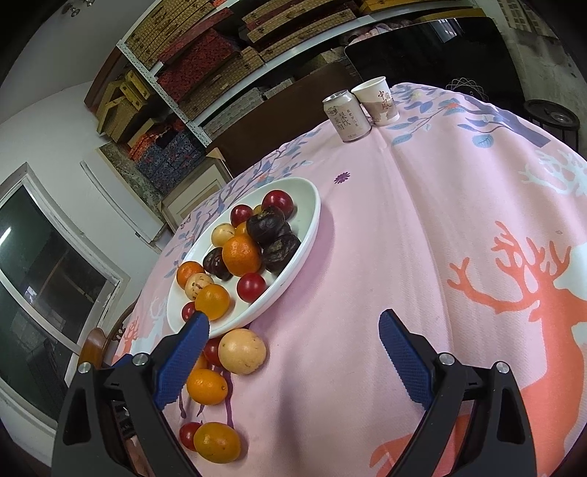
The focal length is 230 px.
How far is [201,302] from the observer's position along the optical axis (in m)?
0.222

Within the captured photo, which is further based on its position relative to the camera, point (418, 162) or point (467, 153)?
point (418, 162)

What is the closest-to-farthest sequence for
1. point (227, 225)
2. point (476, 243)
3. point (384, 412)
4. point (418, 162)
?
point (384, 412) → point (476, 243) → point (418, 162) → point (227, 225)

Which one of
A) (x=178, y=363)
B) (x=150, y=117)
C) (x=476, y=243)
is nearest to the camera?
(x=178, y=363)

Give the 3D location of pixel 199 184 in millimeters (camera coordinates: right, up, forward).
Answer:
(-583, 401, 1255)

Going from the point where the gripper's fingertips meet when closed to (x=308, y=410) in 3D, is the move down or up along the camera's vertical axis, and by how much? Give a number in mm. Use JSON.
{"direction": "down", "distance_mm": 73}

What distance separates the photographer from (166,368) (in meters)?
0.065

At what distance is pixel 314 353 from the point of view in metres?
0.157

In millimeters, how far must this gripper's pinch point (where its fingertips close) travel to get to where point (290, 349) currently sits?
61

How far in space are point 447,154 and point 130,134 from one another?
1871mm

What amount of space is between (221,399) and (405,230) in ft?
0.718

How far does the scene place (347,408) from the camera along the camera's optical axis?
11.3 centimetres

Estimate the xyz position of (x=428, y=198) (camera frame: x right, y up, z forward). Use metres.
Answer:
(0.124, 0.048, 0.180)

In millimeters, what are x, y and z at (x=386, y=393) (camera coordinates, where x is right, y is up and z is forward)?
(54, -84, 106)

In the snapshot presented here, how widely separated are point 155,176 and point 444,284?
1782mm

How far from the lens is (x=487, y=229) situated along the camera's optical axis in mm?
121

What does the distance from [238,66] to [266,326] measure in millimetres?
1208

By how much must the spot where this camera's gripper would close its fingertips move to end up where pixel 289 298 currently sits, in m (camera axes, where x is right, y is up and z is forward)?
(-0.007, -0.009, 0.082)

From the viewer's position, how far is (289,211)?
0.283m

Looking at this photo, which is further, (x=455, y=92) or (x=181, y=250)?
(x=181, y=250)

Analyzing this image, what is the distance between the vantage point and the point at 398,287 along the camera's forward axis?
0.150 metres

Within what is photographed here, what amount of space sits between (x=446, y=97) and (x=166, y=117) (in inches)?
74.79

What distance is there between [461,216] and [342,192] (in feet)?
0.525

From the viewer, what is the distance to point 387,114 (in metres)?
0.328

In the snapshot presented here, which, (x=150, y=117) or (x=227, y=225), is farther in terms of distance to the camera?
(x=150, y=117)

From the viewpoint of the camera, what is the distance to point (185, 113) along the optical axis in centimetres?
101.1

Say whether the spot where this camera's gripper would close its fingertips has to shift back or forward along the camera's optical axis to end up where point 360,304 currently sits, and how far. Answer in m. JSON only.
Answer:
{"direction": "forward", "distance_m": 0.033}
